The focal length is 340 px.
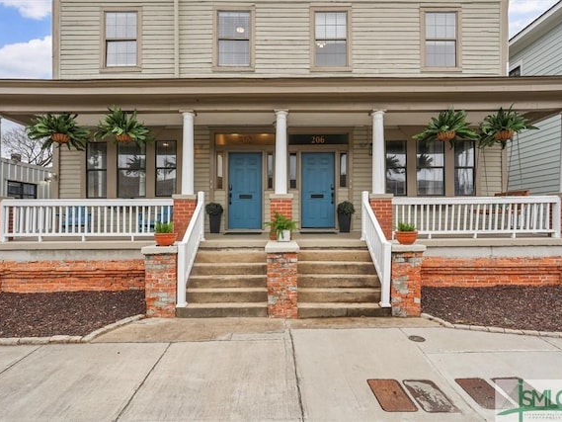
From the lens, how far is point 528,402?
2.82 metres

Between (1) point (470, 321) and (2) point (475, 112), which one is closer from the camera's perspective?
(1) point (470, 321)

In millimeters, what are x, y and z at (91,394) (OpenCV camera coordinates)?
(-1651, 1598, 2946)

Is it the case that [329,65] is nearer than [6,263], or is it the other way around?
[6,263]

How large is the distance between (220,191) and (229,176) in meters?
0.44

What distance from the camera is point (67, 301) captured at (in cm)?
561

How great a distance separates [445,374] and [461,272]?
3495mm

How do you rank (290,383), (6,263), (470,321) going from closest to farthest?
(290,383), (470,321), (6,263)

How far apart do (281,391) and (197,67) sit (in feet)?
25.2

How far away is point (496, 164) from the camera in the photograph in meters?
8.49

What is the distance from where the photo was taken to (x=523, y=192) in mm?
6982

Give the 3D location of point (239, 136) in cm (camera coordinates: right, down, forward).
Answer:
(-105, -187, 856)

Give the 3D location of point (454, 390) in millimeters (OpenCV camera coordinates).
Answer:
(1535, 1589, 2999)

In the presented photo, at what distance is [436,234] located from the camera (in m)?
6.86

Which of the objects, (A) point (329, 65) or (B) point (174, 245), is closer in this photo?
(B) point (174, 245)

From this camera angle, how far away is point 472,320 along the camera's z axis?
185 inches

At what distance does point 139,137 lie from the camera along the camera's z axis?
21.1 feet

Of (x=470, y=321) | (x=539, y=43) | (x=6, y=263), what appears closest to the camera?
(x=470, y=321)

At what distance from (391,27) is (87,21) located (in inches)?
294

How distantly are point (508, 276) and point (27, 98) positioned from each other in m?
9.65

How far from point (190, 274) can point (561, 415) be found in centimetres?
469

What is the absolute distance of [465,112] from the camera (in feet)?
22.3

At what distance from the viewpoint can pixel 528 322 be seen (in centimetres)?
464
